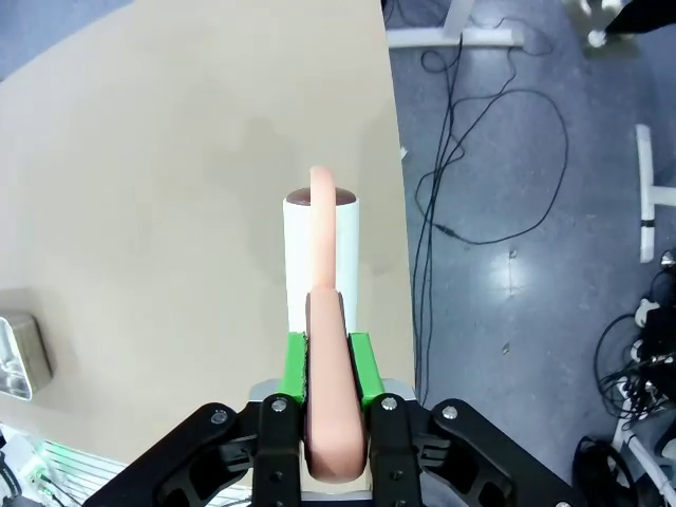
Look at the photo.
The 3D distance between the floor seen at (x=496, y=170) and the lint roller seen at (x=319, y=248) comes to 113 centimeters.
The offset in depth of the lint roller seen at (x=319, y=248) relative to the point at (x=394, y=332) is -18 centimeters.
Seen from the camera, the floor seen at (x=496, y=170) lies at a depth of 114 centimeters.
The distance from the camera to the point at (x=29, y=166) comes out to 39 centimeters.
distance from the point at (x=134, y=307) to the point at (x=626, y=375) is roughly 160 centimeters
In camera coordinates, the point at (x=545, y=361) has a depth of 122 centimeters.
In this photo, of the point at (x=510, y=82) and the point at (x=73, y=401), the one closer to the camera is the point at (x=73, y=401).
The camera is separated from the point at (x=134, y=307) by 40 centimeters.
